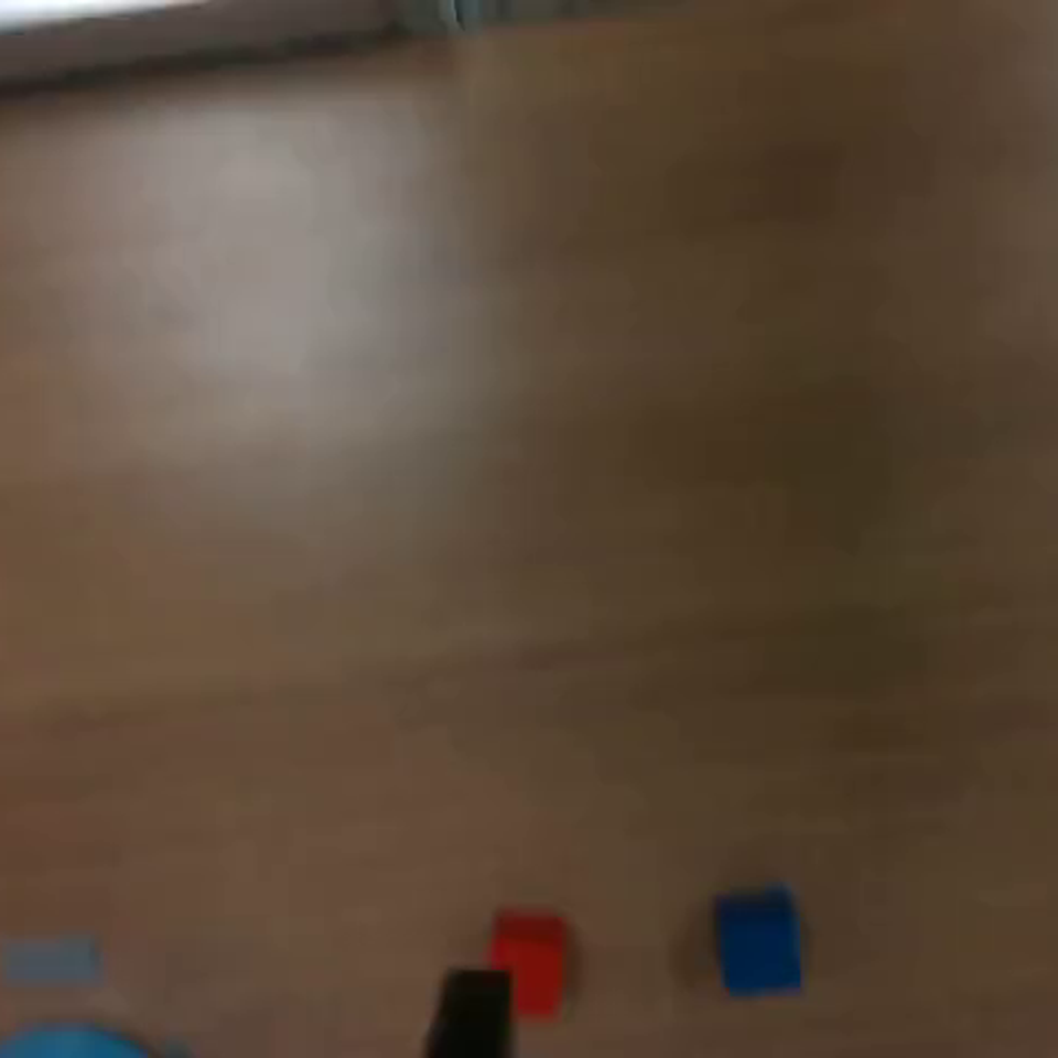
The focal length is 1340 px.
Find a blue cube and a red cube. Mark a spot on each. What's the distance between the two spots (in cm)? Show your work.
Blue cube: pixel (757, 940), depth ≈ 44.5 cm
Red cube: pixel (530, 962), depth ≈ 44.5 cm
Offset in the image plane ≈ 7.5 cm
Depth offset = 44.5 - 44.5 = 0.0 cm
Total distance = sqrt(offset in the image plane^2 + depth offset^2) = sqrt(7.5^2 + 0.0^2) = 7.5 cm
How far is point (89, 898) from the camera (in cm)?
46.7
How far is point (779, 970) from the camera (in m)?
0.444
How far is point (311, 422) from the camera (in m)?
0.454
